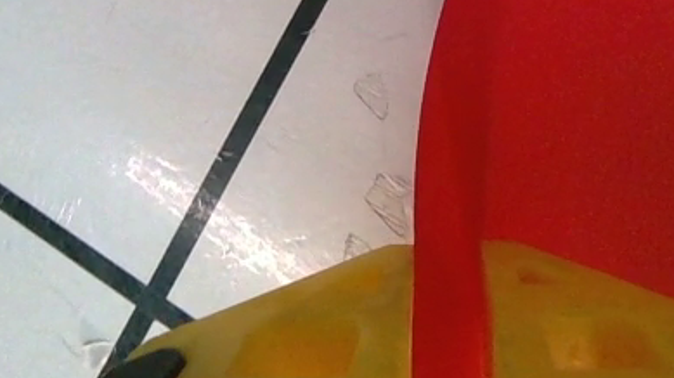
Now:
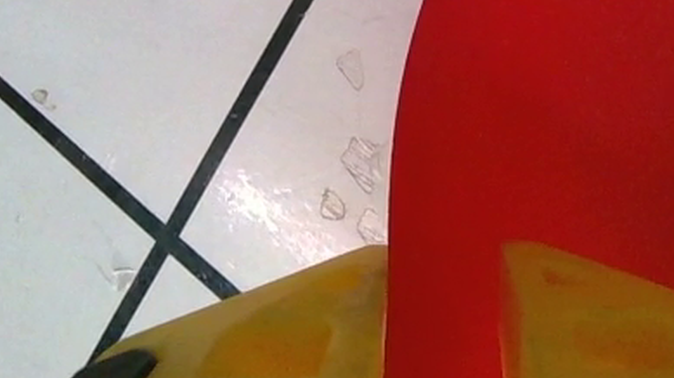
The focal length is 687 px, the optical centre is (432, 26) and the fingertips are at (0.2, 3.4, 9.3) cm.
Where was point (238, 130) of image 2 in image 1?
[233, 172]
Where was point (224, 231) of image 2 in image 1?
[224, 289]
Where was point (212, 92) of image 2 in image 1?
[196, 128]
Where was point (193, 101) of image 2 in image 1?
[171, 139]
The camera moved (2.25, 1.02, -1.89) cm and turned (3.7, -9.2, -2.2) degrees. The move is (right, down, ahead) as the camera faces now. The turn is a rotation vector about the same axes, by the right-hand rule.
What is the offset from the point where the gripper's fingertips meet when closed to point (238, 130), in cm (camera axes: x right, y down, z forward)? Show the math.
Match in image 1: (233, 172)
Lens distortion: small
Without the rotation = (233, 172) rotated by (-3.7, 9.2, 2.2) degrees = (340, 208)
Shift in x = 340 - 238 = 102 px
Pixels from centre = 340 - 432 = -92 px
Depth = (focal length * move right - pixels from centre * move ahead) / shift = (687 * 2.25 - (-92) * (-1.89)) / 102 = (1545.75 - 173.88) / 102 = 1371.87 / 102 = 13.4 cm
Right of the camera = (x - centre x) * depth / focal length = (238 - 432) * 13.4 / 687 = -3.8 cm
Down from the camera = (y - centre y) * depth / focal length = (130 - 26) * 13.4 / 687 = 2.0 cm
From the fingertips = (right, down, depth) - fingertips = (-3.8, 2.0, 13.4) - (0.2, 3.4, 9.3) = (-4.0, -1.4, 4.1) cm
Is that point where the fingertips would close? no
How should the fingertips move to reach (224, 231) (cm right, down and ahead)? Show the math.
Match in image 1: (224, 289)
Lens distortion: small
Without the rotation = (224, 289) rotated by (-3.7, 9.2, 2.2) degrees = (325, 325)
Shift in x = 325 - 224 = 101 px
Pixels from centre = 325 - 432 = -107 px
Depth = (focal length * move right - pixels from centre * move ahead) / shift = (687 * 2.25 - (-107) * (-1.89)) / 101 = (1545.75 - 202.23) / 101 = 1343.52 / 101 = 13.3 cm
Right of the camera = (x - centre x) * depth / focal length = (224 - 432) * 13.3 / 687 = -4.0 cm
Down from the camera = (y - centre y) * depth / focal length = (231 - 26) * 13.3 / 687 = 4.0 cm
From the fingertips = (right, down, depth) - fingertips = (-4.0, 4.0, 13.3) - (0.2, 3.4, 9.3) = (-4.2, 0.6, 4.0) cm
Is that point where the fingertips would close? no
